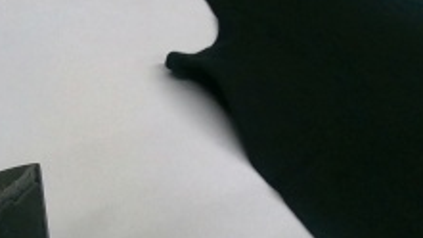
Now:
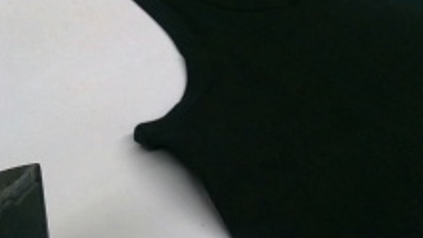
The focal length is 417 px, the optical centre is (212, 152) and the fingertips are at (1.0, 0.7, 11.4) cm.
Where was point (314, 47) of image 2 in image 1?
[338, 30]
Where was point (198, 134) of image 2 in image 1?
[227, 71]
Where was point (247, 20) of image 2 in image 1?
out of view
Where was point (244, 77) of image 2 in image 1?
[271, 39]
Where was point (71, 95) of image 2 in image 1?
[111, 24]
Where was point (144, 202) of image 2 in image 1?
[170, 119]
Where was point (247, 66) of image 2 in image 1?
[275, 32]
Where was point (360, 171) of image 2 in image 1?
[373, 128]
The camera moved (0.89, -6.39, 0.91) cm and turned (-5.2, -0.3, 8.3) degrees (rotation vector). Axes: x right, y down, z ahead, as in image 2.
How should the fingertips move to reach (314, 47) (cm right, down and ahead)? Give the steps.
Same point in image 1: (338, 30)
Lens distortion: small
Corrected for the turn = (338, 30) rotated by (5.2, 0.3, -8.3) degrees = (322, -30)
Shift in y = -30 − 47 = -77 px
Pixels from centre = -30 − 152 = -182 px
Depth = (focal length × move down − pixels from centre × move ahead) ÷ shift = (417 × (-6.39) − (-182) × 0.91) ÷ (-77) = (-2664.63 − (-165.62)) ÷ (-77) = -2499.01 ÷ (-77) = 32.5 cm
Right of the camera = (x − centre x) × depth ÷ focal length = (314 − 212) × 32.5 ÷ 417 = 7.9 cm
Down from the camera = (y − centre y) × depth ÷ focal length = (47 − 152) × 32.5 ÷ 417 = -8.2 cm
Offset = (right, down, depth) − fingertips = (7.9, -8.2, 32.5) − (1.0, 0.7, 11.4) = (6.9, -8.9, 21.1) cm
Between the fingers? no
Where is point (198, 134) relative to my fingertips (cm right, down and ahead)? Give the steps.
Same point in image 1: (227, 71)
Lens distortion: small
Corrected for the turn = (227, 71) rotated by (5.2, 0.3, -8.3) degrees = (215, 30)
Shift in y = 30 − 134 = -104 px
Pixels from centre = 30 − 152 = -122 px
Depth = (focal length × move down − pixels from centre × move ahead) ÷ shift = (417 × (-6.39) − (-122) × 0.91) ÷ (-104) = (-2664.63 − (-111.02)) ÷ (-104) = -2553.61 ÷ (-104) = 24.6 cm
Right of the camera = (x − centre x) × depth ÷ focal length = (198 − 212) × 24.6 ÷ 417 = -0.8 cm
Down from the camera = (y − centre y) × depth ÷ focal length = (134 − 152) × 24.6 ÷ 417 = -1.1 cm
Offset = (right, down, depth) − fingertips = (-0.8, -1.1, 24.6) − (1.0, 0.7, 11.4) = (-1.8, -1.8, 13.2) cm
Between the fingers? no
